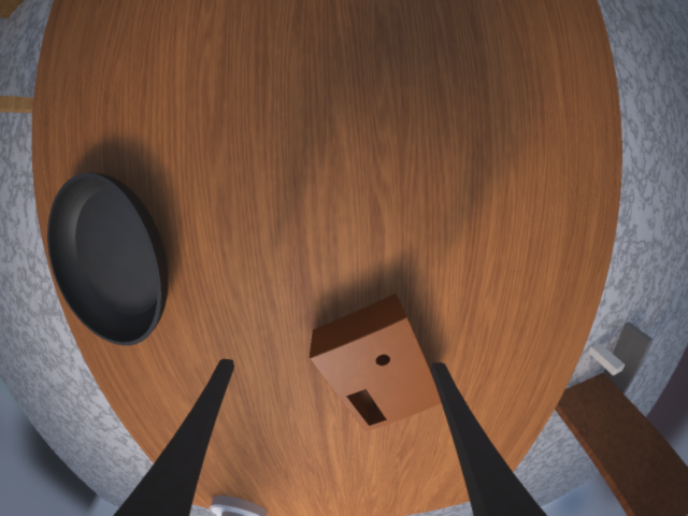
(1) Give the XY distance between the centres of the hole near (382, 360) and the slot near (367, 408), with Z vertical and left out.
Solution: ~4.4 cm
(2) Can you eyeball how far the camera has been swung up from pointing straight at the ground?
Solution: ~18 deg
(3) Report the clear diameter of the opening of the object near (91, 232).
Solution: ~12.0 cm
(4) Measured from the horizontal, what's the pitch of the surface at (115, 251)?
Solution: ~0 deg
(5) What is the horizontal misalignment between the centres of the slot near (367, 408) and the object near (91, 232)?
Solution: ~21.3 cm
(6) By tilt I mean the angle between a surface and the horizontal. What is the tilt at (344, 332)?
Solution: ~90 deg
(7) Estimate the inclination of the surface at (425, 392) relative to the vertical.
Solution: ~90 deg
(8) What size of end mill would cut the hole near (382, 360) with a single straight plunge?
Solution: ~0.9 cm
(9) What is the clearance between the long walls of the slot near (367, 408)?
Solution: ~1.4 cm
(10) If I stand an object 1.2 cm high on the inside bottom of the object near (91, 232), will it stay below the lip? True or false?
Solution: True
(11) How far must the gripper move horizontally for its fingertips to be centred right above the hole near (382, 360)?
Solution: ~3.2 cm
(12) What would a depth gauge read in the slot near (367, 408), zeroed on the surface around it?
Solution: ~1.8 cm
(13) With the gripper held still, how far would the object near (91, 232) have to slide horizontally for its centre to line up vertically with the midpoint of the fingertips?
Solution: ~17.1 cm
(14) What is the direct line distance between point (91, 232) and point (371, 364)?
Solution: ~22.5 cm
